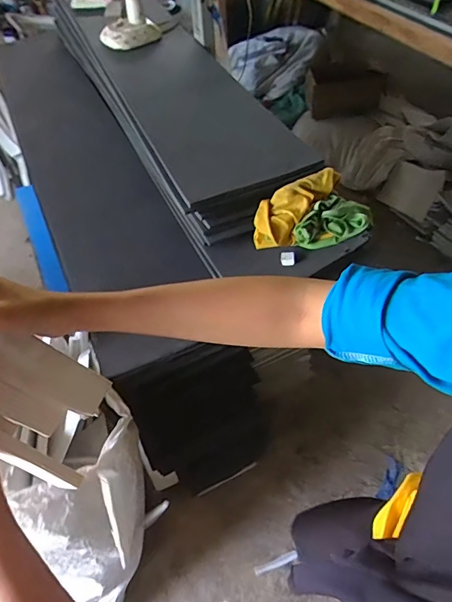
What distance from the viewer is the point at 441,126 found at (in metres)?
2.143

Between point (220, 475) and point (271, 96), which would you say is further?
point (271, 96)

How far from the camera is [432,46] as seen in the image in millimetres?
1503

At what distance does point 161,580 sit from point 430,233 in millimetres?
1697

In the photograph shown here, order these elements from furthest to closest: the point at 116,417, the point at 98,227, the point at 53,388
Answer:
1. the point at 98,227
2. the point at 116,417
3. the point at 53,388

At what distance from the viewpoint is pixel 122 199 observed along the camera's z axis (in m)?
1.117

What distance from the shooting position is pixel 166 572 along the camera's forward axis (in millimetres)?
1148

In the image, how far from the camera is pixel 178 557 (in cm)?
117.9

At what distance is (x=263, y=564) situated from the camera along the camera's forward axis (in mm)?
1166

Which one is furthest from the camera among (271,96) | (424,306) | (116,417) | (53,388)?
(271,96)

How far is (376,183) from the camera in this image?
2.294 m

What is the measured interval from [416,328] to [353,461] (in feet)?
3.871

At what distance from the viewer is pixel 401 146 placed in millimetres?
2076

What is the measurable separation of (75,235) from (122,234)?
4.78 inches

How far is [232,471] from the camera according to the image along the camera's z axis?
4.308 feet

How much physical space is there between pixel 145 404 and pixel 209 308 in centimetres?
95.0

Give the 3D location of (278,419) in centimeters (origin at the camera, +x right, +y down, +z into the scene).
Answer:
(16.3, 36.9, 133.1)

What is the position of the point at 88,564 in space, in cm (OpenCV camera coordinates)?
(-28.4, 54.6, 88.9)

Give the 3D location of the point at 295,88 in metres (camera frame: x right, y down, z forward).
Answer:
(0.404, -1.236, 2.484)

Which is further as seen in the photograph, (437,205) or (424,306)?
(437,205)

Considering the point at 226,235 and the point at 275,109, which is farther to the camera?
the point at 275,109

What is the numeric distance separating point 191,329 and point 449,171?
1925mm

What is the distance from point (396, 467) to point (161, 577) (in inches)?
29.43
